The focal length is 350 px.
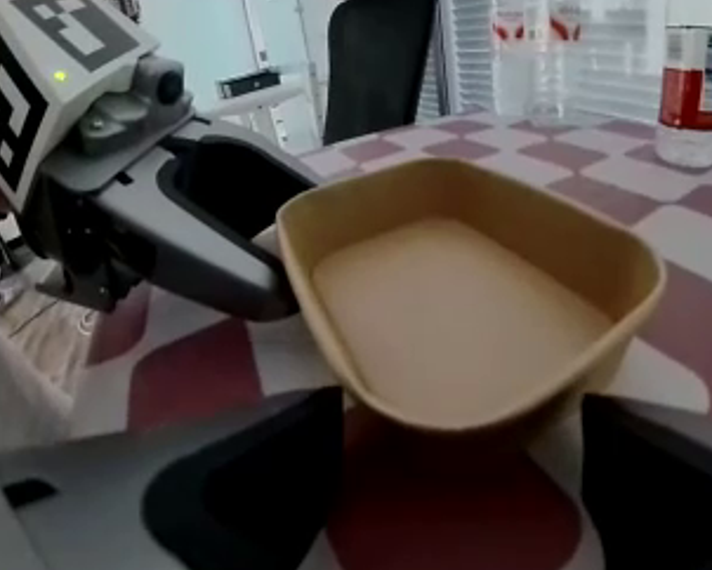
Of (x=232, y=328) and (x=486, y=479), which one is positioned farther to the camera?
(x=232, y=328)

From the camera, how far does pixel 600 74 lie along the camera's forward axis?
379 mm

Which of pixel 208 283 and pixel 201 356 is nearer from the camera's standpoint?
pixel 208 283

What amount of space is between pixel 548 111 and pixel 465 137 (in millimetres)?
121

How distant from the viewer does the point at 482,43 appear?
0.56 meters

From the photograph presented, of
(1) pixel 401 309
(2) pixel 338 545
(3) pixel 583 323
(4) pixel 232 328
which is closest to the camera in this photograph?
(2) pixel 338 545

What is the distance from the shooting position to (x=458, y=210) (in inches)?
8.14

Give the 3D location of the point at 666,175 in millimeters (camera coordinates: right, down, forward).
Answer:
(255, -87, 212)

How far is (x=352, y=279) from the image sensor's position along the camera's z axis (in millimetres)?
193

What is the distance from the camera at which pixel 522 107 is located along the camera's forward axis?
0.42m

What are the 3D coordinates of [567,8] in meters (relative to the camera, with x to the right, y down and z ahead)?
(0.217, -0.310, 0.273)

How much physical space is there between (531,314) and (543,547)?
9.2cm

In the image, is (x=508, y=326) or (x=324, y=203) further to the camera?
(x=324, y=203)

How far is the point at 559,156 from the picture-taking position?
0.29 m

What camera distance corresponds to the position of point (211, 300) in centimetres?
15.1

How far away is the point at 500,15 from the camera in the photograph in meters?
0.36

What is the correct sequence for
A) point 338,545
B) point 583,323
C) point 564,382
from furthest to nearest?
point 583,323 → point 338,545 → point 564,382

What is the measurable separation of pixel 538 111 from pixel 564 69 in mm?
73

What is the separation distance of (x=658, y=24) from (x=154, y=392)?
597mm

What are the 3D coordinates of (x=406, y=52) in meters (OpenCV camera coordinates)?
(0.072, -0.424, 0.570)

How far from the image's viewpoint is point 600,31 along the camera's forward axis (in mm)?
343

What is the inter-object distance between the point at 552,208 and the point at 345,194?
0.12 metres

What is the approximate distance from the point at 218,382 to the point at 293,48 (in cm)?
197.6
